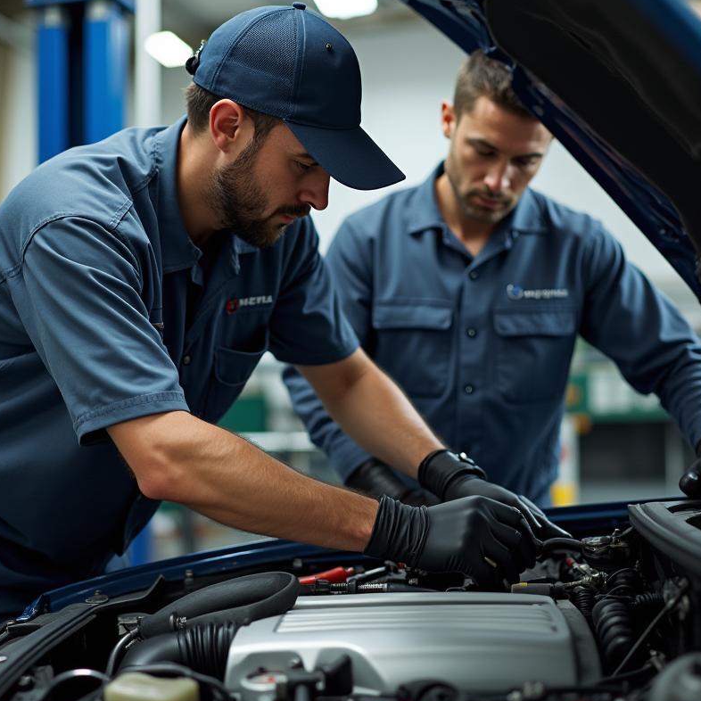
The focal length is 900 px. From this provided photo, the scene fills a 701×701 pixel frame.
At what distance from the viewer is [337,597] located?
119 cm

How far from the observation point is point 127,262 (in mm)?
1311

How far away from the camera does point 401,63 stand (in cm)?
812

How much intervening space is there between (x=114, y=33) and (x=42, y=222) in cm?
193

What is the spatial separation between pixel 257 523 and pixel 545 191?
6742 mm

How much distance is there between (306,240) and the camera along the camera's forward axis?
6.00ft

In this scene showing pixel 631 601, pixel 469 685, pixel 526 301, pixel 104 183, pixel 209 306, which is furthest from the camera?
pixel 526 301

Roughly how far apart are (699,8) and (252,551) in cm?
622

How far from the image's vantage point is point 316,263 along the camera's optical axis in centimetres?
187

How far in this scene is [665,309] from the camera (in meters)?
2.07

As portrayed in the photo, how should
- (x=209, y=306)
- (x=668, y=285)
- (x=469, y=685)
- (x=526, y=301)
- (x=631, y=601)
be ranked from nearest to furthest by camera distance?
(x=469, y=685), (x=631, y=601), (x=209, y=306), (x=526, y=301), (x=668, y=285)

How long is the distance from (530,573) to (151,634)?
644 mm

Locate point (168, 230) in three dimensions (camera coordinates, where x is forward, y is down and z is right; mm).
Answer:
(1534, -205, -312)

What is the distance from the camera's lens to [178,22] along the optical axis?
808 cm

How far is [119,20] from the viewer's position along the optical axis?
2.98 metres

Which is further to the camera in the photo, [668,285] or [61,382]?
[668,285]

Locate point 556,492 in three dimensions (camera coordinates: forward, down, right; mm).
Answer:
(5345, 835, 1209)

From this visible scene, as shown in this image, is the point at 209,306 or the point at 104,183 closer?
the point at 104,183

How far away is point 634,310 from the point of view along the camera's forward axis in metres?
2.08

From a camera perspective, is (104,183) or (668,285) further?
(668,285)

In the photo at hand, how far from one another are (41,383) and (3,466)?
0.14 meters

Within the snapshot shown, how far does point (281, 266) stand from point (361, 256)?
0.52m

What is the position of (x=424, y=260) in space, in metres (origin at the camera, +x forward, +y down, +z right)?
(2.25, -0.22, 0.19)
